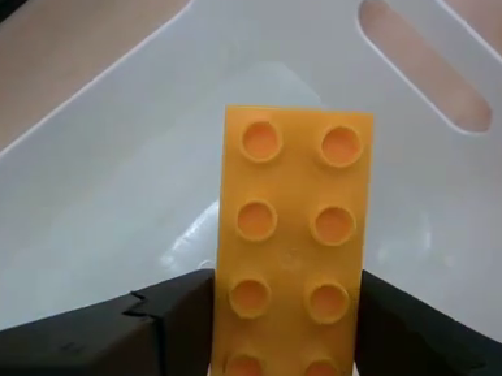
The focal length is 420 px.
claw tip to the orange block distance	1.9cm.
